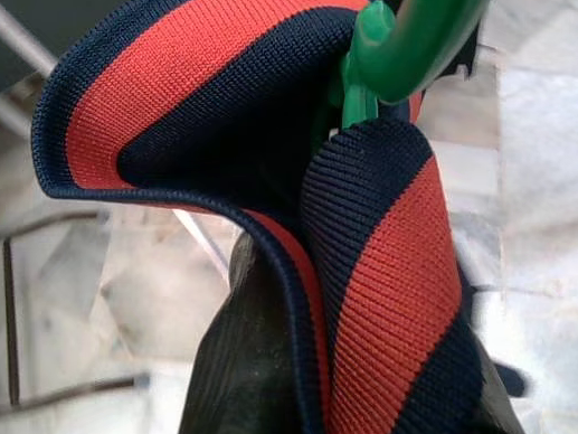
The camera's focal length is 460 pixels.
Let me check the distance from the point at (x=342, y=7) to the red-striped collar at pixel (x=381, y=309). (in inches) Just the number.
2
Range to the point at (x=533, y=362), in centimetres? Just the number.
70
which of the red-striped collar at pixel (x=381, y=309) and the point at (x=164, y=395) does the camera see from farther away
point at (x=164, y=395)
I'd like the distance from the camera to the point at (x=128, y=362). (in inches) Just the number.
35
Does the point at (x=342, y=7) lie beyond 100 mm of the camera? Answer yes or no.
No.
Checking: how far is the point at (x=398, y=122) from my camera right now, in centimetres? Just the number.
6
